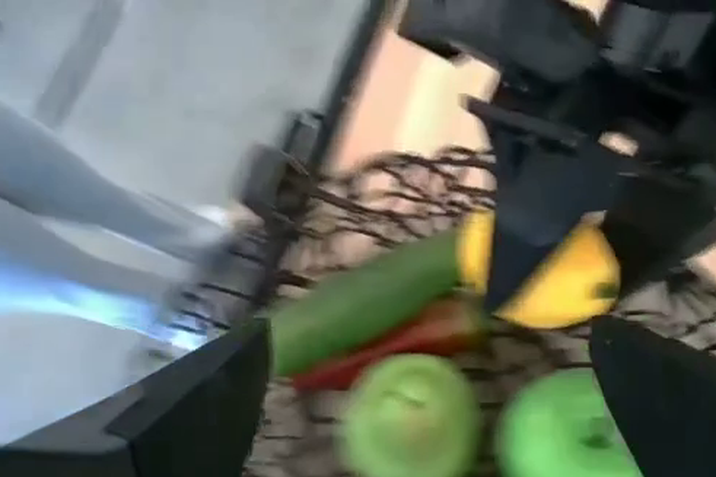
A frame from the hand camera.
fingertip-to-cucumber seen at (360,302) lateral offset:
left 2.2 centimeters
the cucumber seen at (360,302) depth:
27.1 centimeters
